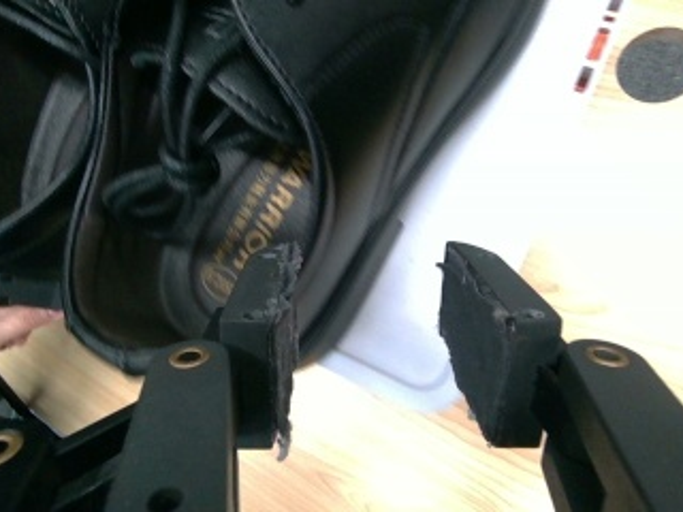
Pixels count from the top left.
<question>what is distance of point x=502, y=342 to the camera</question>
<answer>The camera is 0.08 metres from point x=502, y=342.</answer>
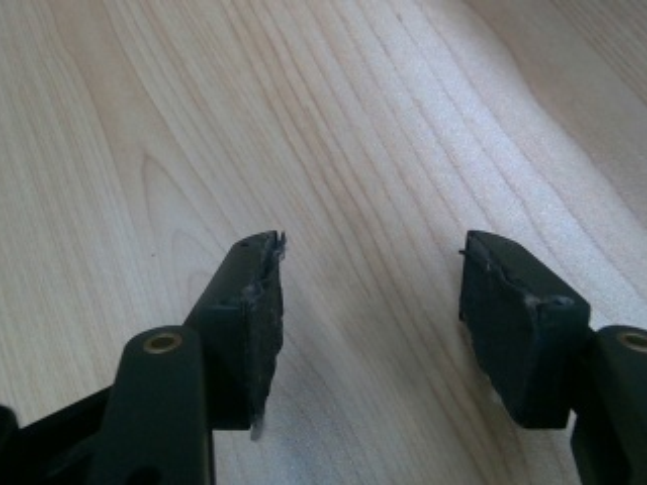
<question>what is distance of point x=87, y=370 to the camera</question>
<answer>The camera is 0.14 metres from point x=87, y=370.</answer>
